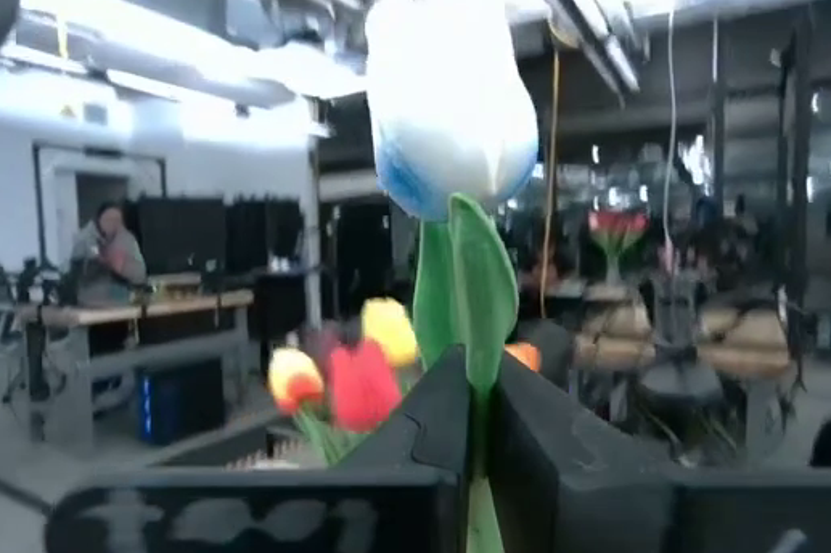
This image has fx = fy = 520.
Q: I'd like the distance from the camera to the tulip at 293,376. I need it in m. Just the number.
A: 0.345
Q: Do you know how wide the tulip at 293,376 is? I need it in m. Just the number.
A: 0.031
